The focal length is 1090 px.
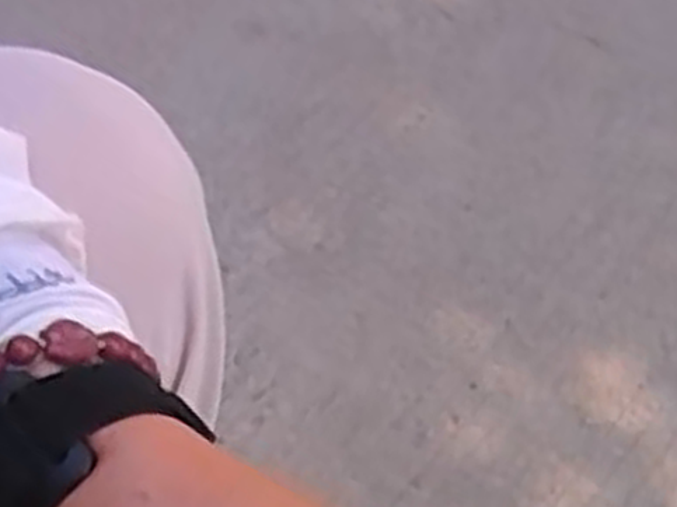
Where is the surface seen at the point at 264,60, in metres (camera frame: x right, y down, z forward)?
(-0.073, -0.194, 1.127)

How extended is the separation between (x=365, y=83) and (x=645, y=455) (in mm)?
463

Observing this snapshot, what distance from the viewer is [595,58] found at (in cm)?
105.5

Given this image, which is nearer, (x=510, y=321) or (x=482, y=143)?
(x=510, y=321)

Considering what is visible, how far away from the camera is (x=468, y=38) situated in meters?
1.10

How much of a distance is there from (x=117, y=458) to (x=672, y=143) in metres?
0.81

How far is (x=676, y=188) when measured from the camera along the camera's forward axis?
949 millimetres

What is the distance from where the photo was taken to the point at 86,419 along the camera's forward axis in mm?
264

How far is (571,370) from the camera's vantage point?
0.85m

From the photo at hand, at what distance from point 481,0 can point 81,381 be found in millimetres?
940

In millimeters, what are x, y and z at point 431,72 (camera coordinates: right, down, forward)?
(92, -176, 1068)

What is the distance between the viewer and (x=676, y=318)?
2.851 ft

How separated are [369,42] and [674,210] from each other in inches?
14.23

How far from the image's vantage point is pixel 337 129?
103.8 centimetres

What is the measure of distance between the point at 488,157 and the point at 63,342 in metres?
0.74

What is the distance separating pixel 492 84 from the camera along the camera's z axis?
104.1 centimetres

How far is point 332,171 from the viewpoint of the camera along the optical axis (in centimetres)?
101.7

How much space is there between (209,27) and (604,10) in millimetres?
410

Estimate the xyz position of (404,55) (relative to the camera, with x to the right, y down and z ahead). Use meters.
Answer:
(0.067, -0.196, 1.095)
